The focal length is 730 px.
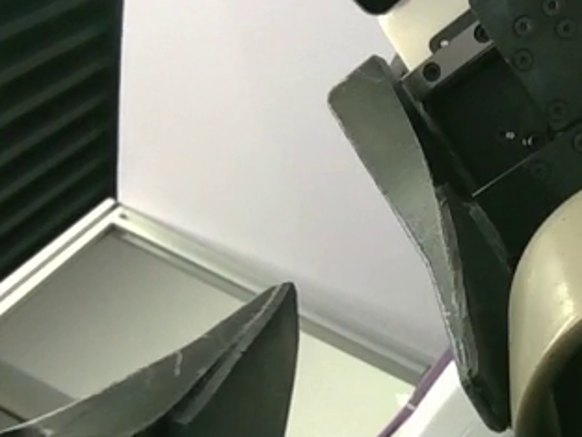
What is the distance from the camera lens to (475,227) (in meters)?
0.182

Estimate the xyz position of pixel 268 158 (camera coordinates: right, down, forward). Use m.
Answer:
(-0.022, -0.066, 0.833)

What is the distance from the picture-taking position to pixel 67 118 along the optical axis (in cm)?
293.5

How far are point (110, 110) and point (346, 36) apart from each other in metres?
2.629

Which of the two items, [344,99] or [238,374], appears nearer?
[238,374]

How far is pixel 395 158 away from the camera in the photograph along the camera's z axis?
8.02 inches

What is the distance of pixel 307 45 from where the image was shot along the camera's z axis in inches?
28.60

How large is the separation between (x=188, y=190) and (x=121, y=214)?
4.56 inches

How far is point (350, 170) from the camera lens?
785mm

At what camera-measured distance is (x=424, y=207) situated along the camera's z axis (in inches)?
7.24

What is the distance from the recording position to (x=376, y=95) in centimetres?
21.7

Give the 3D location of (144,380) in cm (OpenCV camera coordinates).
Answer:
(-1.8, 2.1, 9.9)

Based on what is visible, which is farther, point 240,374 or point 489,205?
point 489,205

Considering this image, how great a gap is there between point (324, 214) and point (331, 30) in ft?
0.731

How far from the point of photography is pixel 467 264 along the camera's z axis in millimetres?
163

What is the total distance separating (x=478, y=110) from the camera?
0.226 m

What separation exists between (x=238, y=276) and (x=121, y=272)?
2483mm

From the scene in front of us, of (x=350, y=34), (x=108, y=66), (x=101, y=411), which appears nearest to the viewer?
(x=101, y=411)

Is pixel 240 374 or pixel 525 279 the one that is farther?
pixel 525 279

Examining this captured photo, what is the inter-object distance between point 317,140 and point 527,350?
2.207ft

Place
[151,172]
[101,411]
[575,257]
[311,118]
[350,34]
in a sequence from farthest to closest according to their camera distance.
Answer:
[151,172] > [311,118] > [350,34] > [575,257] > [101,411]

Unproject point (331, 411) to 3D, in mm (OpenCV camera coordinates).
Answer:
(162, 745, 2843)

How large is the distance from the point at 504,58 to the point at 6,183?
2798 mm
